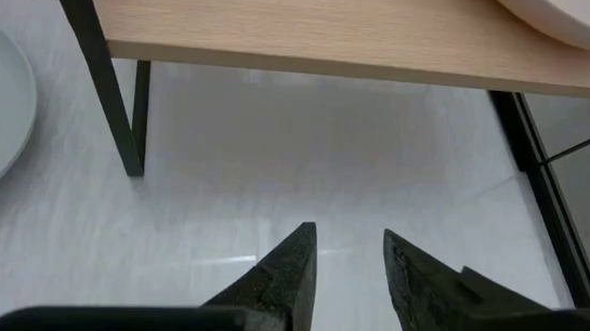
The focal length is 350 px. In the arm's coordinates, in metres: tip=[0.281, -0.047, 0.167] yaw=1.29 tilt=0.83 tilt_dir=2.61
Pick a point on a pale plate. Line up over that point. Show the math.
Pale plate: pixel (0, 95)
Spot straight below the gripper: (264, 296)
Gap right in the image ≈ -0.202 m
Gap up in the image ≈ 0.129 m
Image right, in the arm's axes = (cos(yaw), sin(yaw)) = (cos(1.29), sin(1.29)) = (0.277, 0.961)
Image up, in the arm's axes = (-sin(yaw), cos(yaw)) = (-0.961, 0.277)
Move = gap right × image right + gap up × image up = -0.202 × (0.277, 0.961) + 0.129 × (-0.961, 0.277) = (-0.180, -0.158) m
Target = tip + move = (0.281, -0.047) + (-0.180, -0.158) = (0.101, -0.205) m
Length of the move = √((-0.180)² + (-0.158)²) = 0.240 m
Already lined up (within 0.02 m)? 0.240 ≥ 0.02, so no
